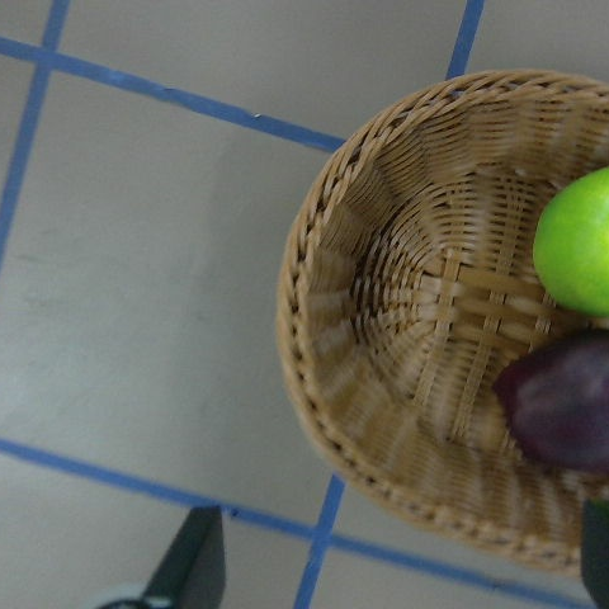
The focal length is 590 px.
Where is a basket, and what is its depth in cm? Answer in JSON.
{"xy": [410, 297], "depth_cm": 34.8}
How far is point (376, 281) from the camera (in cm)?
34.6
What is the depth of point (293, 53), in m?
0.347
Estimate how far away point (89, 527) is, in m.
0.369
